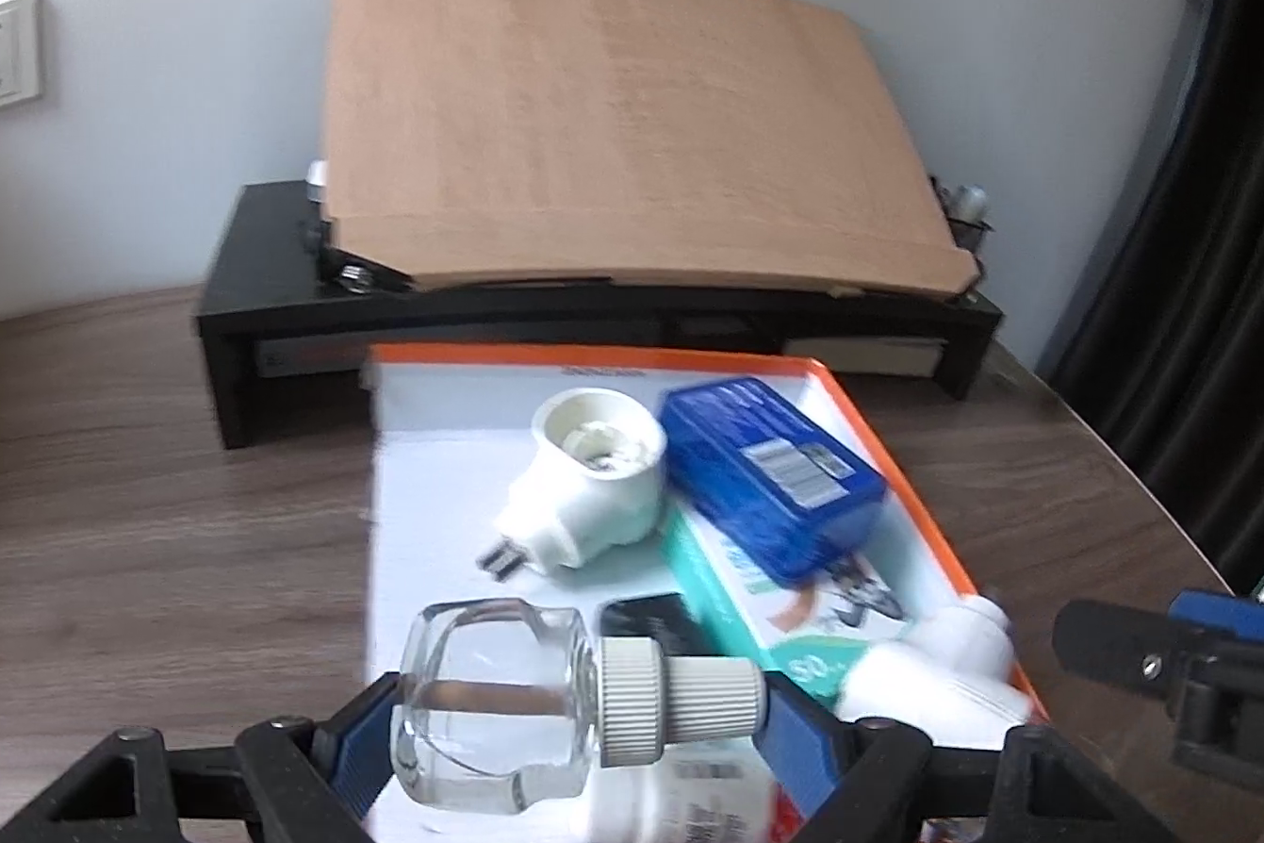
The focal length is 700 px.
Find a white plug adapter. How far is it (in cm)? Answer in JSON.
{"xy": [579, 487], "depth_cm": 26.1}
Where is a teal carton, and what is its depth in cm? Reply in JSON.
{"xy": [786, 619], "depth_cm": 24.7}
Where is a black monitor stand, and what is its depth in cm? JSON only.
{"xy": [588, 326], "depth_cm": 36.1}
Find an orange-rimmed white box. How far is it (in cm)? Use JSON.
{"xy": [443, 487], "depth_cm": 31.8}
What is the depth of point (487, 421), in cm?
34.7
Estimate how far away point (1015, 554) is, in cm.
34.8
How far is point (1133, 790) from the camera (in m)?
0.24
